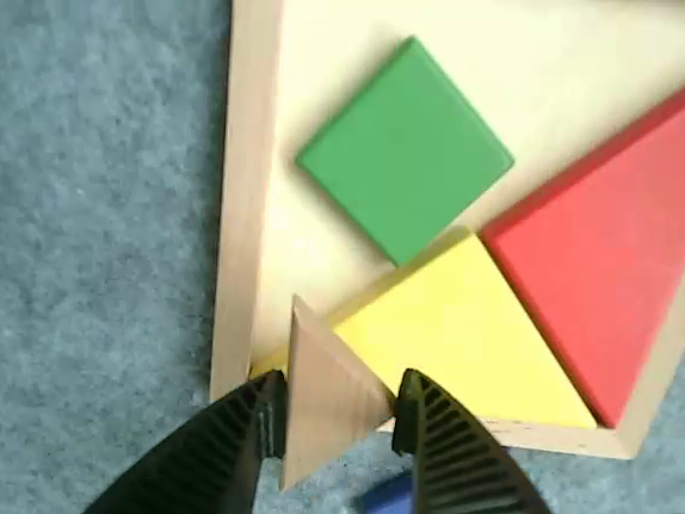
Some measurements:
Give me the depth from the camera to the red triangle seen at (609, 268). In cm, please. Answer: Approximately 12.9 cm.
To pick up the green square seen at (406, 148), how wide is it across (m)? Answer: My estimate is 0.035 m.
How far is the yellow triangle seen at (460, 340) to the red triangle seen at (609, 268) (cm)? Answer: They're about 3.9 cm apart.
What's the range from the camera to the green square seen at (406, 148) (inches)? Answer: The depth is 4.6 in.
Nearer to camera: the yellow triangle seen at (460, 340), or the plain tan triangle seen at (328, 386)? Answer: The plain tan triangle is in front.
